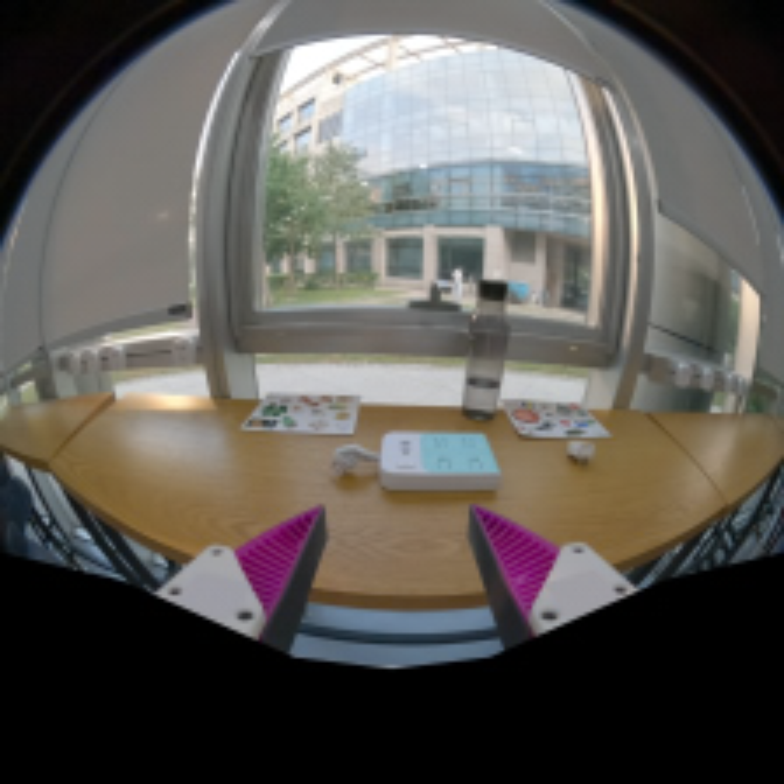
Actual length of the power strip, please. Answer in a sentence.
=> End to end, the power strip spans about 15.3 cm.
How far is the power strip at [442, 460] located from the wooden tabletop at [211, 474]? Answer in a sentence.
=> Between the power strip and the wooden tabletop, the distance is 33.1 cm.
